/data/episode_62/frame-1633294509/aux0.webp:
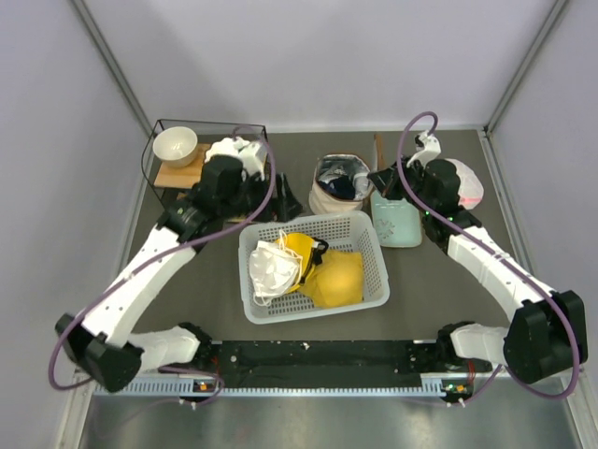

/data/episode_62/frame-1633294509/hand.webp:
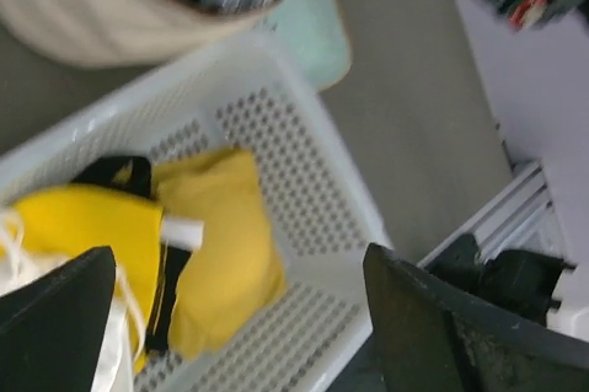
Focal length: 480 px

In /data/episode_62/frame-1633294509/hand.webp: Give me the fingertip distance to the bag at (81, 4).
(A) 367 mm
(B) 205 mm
B
